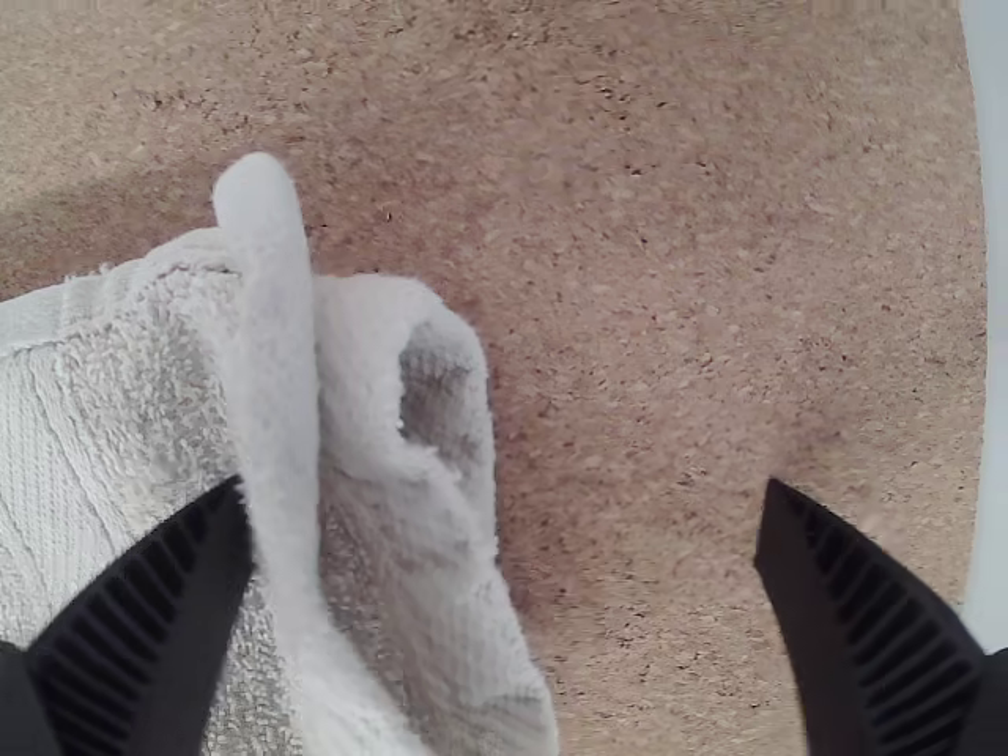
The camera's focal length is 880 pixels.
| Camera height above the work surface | 12 cm |
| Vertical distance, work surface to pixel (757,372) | 0 cm |
